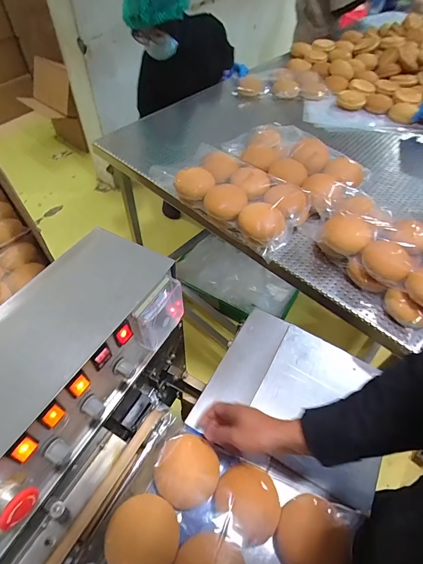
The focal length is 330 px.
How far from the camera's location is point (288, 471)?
1.753 feet

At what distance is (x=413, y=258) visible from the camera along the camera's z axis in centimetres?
69.4

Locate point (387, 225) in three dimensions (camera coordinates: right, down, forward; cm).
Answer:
(37.0, -11.8, 69.5)

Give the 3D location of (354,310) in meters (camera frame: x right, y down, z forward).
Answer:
(0.289, 0.057, 0.666)

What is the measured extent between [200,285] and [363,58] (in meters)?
1.156

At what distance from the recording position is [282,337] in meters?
0.682

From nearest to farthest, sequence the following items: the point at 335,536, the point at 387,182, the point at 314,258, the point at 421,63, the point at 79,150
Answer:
the point at 335,536, the point at 314,258, the point at 387,182, the point at 421,63, the point at 79,150

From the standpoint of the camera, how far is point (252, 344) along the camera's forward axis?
66.8 cm

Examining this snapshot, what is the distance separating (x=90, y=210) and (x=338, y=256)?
1.799 meters

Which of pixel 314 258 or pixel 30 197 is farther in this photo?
pixel 30 197

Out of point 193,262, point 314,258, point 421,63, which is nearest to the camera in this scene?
point 314,258

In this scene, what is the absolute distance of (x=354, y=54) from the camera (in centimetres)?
125.5

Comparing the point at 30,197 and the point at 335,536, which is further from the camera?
the point at 30,197

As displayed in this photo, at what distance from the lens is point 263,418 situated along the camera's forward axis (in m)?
0.472

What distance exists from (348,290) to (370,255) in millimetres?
83

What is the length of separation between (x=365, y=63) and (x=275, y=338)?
1.152 metres

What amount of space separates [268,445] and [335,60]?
139.4cm

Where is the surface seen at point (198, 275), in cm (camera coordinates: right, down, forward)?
(-6.6, -3.6, 169.4)

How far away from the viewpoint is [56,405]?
0.352 metres

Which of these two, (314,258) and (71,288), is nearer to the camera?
(71,288)

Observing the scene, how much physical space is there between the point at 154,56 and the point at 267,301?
3.676ft

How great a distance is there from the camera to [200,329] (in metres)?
1.484

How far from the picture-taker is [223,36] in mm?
1361
